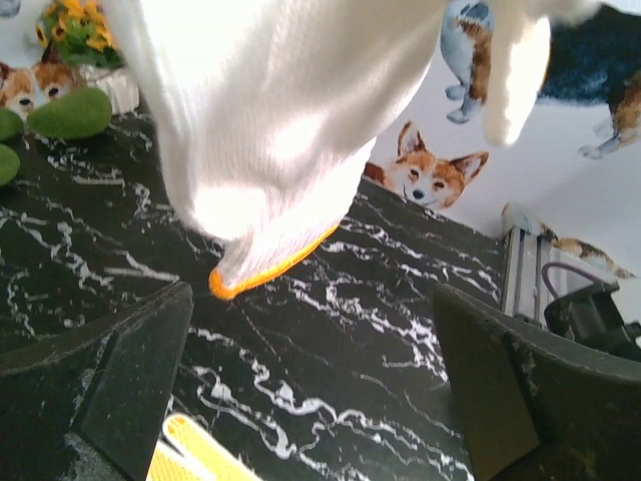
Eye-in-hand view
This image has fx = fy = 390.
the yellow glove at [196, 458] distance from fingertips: 26 cm
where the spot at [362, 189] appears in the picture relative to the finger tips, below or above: above
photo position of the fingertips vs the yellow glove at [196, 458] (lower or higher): higher
